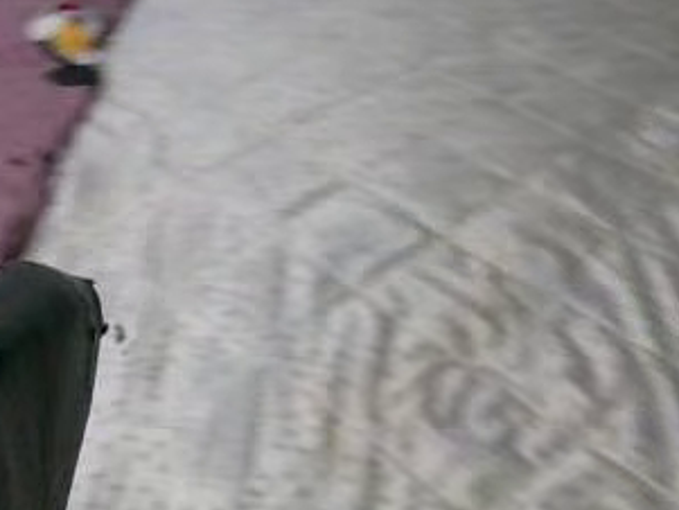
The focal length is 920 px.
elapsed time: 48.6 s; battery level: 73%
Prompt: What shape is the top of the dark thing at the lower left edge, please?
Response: Rounded

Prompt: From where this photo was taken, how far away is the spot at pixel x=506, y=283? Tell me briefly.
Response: About 67.1 centimeters from the camera.

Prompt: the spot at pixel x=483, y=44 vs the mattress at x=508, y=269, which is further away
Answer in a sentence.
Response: The spot at pixel x=483, y=44 is further.

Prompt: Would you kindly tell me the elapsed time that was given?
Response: 48.6 s

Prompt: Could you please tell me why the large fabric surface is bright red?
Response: The large fabric surface isn't bright red; it is a pale greyish white.

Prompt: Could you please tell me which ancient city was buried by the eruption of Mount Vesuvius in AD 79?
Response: Pompeii was buried by that eruption, as was nearby Herculaneum.

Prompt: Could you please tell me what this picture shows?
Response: It is a blurry close view of a pale, wrinkled, patterned fabric surface, with a mauve area and a small colourful object at the upper left and a dark rounded shape at the left edge.

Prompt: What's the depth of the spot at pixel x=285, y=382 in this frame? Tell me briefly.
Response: 59.8 centimeters, roughly.

